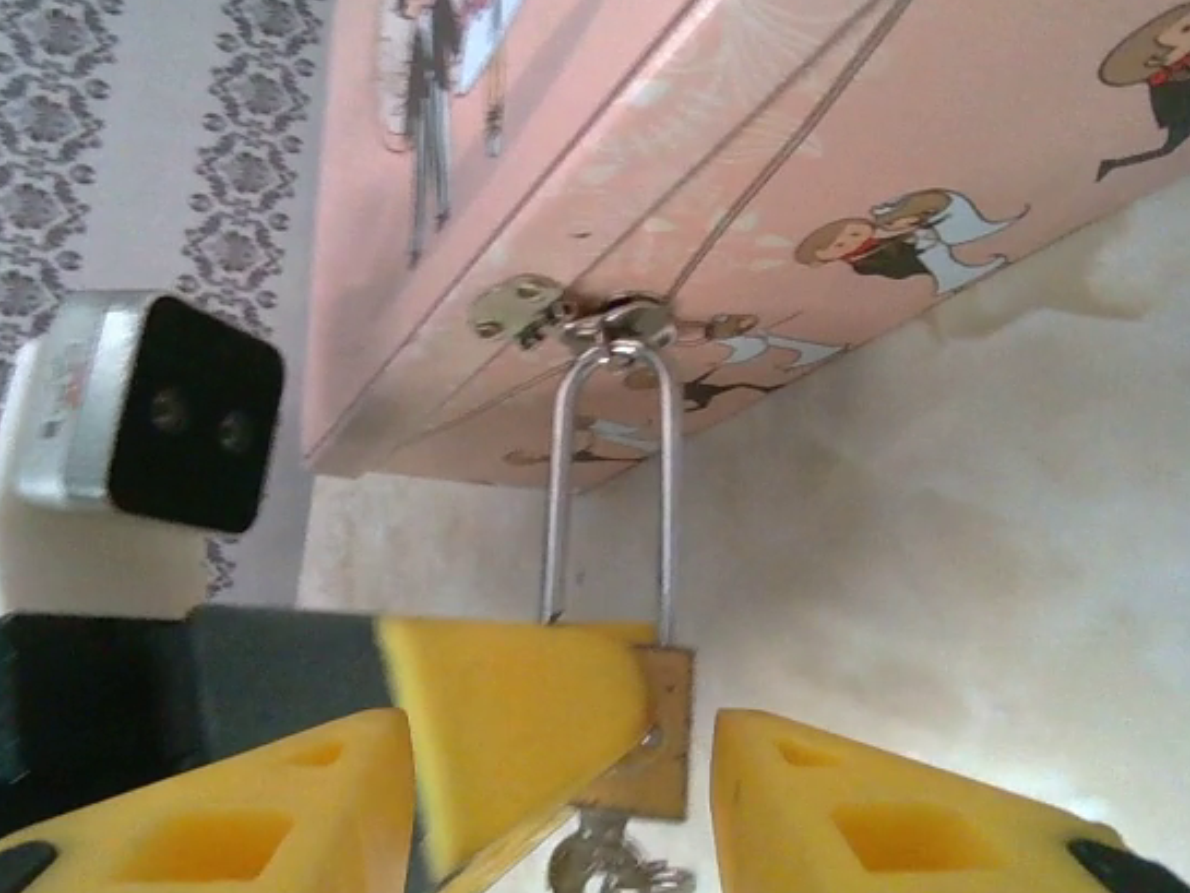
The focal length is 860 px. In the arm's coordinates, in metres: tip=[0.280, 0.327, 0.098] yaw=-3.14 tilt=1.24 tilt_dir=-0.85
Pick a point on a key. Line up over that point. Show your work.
Key: at (601, 878)
Spot straight below the gripper: (1057, 742)
Gap right in the picture ~ -0.035 m
Gap up in the picture ~ -0.019 m
Picture right, in the arm's axes = (cos(yaw), sin(yaw)) = (cos(-3.14), sin(-3.14)) = (-1.000, -0.002)
Picture up, in the arm's axes = (-sin(yaw), cos(yaw)) = (0.002, -1.000)
Move = gap right * picture right + gap up * picture up = -0.035 * (-1.000, -0.002) + (-0.019) * (0.002, -1.000) = (0.035, 0.019) m
Goal = tip + move = (0.280, 0.327) + (0.035, 0.019) = (0.315, 0.346) m
Length of the move = sqrt(0.035**2 + 0.019**2) = 0.040 m
Lined up before the move (within 0.02 m)? 0.040 >= 0.02, so no
